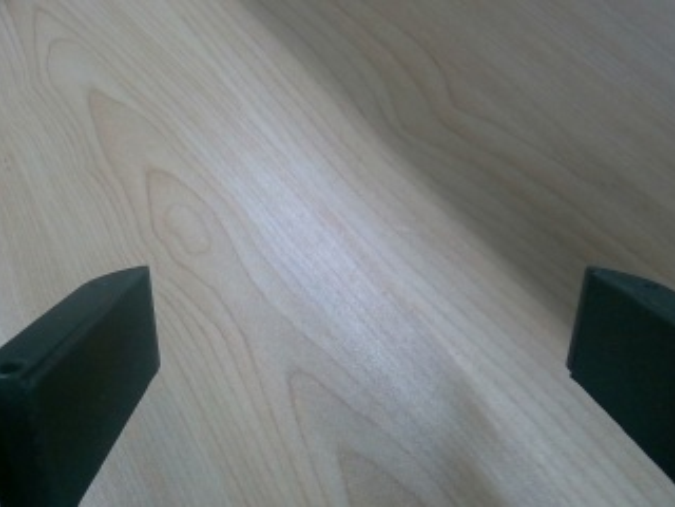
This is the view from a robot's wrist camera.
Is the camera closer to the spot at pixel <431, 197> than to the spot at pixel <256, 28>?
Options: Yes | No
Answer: Yes
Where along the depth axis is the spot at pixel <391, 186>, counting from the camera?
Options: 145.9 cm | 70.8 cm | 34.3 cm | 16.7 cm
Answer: 16.7 cm
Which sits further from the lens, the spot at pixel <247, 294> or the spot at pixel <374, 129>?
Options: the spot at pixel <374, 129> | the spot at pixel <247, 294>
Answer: the spot at pixel <374, 129>
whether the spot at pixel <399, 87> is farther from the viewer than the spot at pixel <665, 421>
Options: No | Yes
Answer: Yes
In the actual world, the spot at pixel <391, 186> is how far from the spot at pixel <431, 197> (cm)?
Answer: 1.5 cm.
